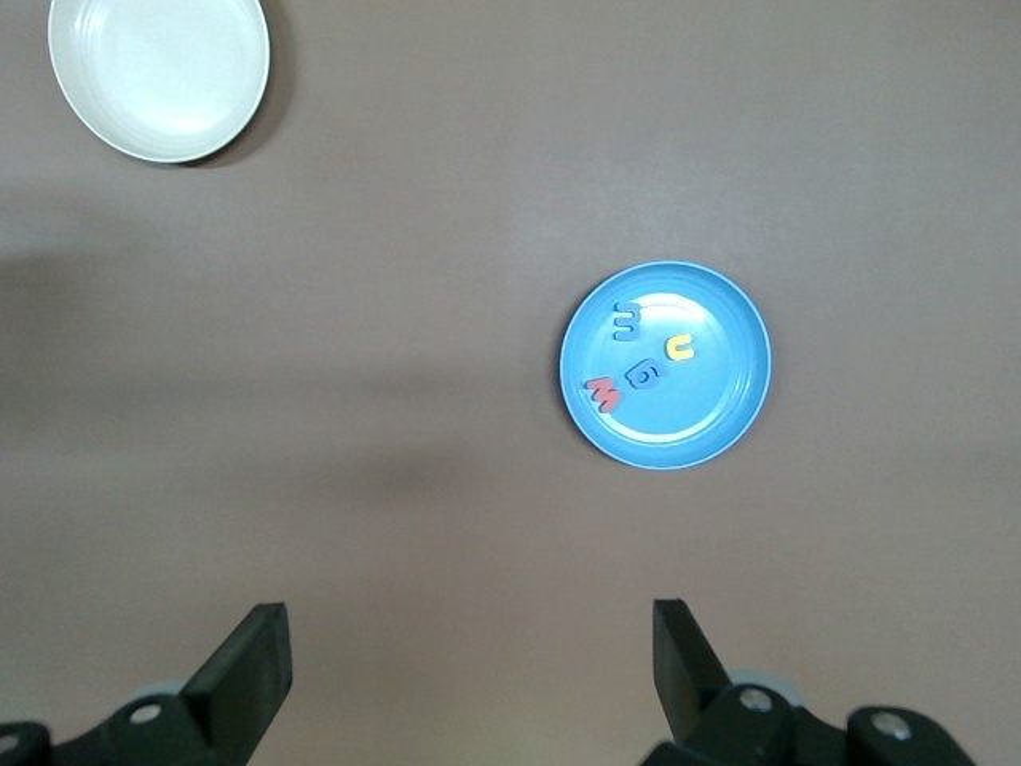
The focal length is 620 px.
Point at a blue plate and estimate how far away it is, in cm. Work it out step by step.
Location: (664, 355)
Edges: (560, 365), (769, 365)
Size in pixels = 769 − 560 = 209 px
Actual size ≈ 19.7 cm
Depth = focal length × actual size / size in pixels = 620 × 19.7 / 209 = 58.4 cm
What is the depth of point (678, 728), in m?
0.124
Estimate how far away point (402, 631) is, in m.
0.653
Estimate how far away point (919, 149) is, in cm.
56.7
